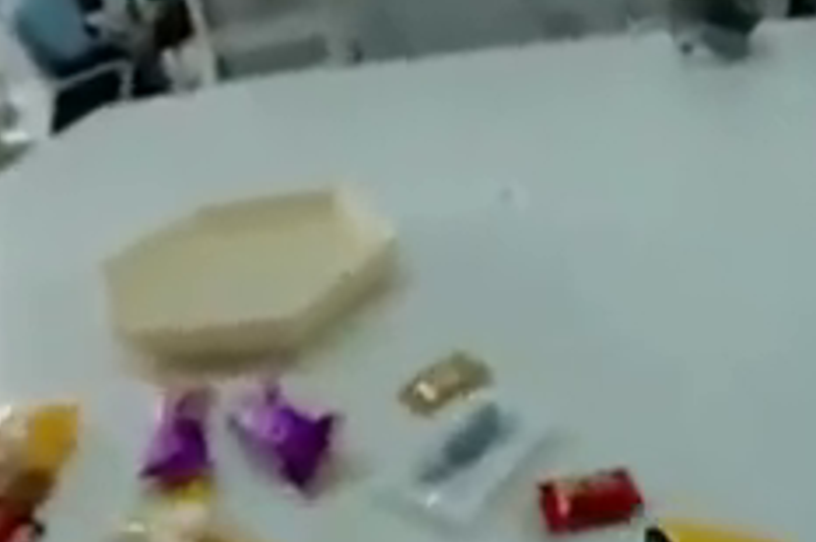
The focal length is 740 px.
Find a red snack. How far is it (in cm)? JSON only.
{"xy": [579, 501], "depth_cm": 26.6}
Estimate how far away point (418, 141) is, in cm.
75.8
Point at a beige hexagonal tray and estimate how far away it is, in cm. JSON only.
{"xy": [243, 281], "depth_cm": 53.1}
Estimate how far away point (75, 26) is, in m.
2.45
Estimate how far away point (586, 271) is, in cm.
45.2
